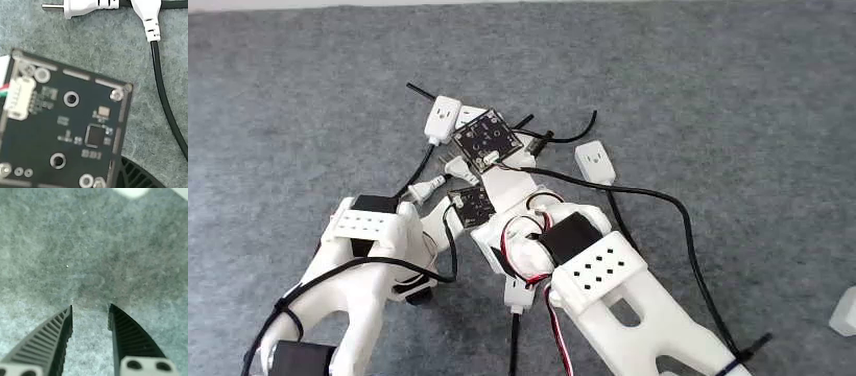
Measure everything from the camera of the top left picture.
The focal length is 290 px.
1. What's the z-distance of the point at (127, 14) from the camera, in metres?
Roughly 0.22 m.
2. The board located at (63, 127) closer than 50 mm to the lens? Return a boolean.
False
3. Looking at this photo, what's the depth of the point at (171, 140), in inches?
Roughly 8 in.
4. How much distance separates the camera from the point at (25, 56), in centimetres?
Roughly 9 cm.
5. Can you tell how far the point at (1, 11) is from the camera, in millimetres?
Roughly 223 mm.
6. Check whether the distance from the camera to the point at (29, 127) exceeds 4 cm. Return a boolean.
True
